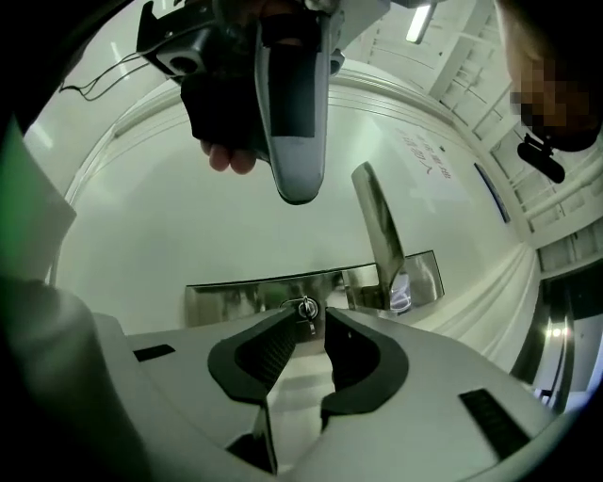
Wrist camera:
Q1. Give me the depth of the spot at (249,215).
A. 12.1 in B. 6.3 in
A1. B

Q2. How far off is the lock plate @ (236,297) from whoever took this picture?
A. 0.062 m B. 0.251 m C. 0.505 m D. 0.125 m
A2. D

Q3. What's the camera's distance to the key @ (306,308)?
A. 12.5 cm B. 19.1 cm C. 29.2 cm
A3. A

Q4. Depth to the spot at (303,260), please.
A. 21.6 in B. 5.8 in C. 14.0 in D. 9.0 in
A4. B

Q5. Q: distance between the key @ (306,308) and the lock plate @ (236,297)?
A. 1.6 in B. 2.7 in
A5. B

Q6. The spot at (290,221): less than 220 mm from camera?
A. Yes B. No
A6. A

